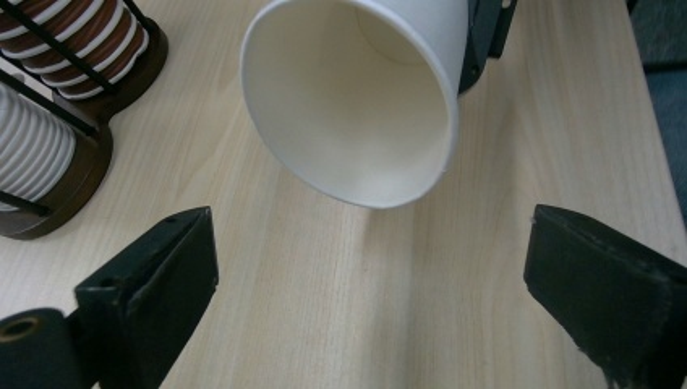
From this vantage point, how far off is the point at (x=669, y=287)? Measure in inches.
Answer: 2.2 in
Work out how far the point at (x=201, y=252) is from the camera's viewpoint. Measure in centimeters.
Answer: 8.4 cm
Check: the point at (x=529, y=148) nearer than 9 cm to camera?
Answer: nope
